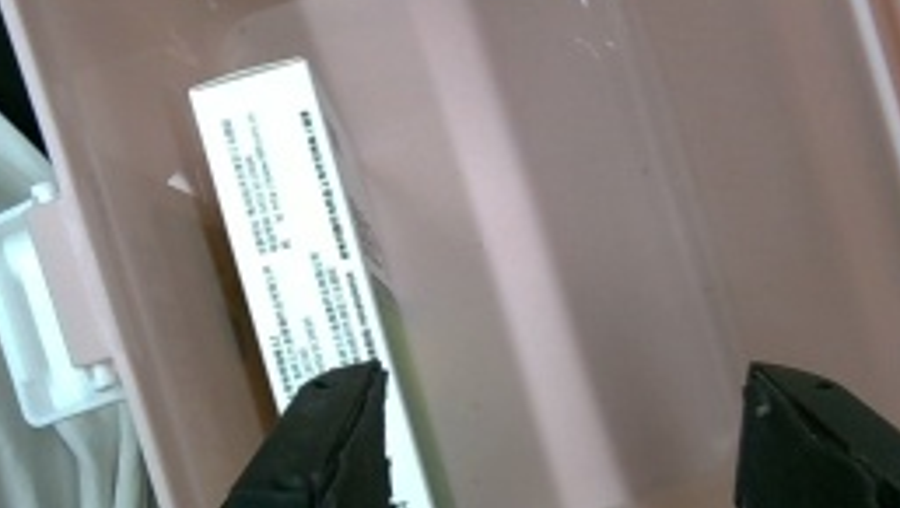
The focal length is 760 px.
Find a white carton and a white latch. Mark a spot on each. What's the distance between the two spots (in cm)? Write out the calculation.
White carton: at (292, 222), depth: about 17.5 cm
White latch: at (61, 390), depth: about 16.4 cm
Gap across the image: about 6.1 cm
Depth gap = 17.5 - 16.4 = 1.1 cm
Total distance = sqrt(gap across the image^2 + depth gap^2) = sqrt(6.1^2 + 1.1^2) = 6.2 cm
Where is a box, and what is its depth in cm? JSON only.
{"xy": [828, 162], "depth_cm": 16.6}
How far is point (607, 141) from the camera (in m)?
0.27
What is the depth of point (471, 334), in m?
0.27
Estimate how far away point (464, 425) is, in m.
0.27
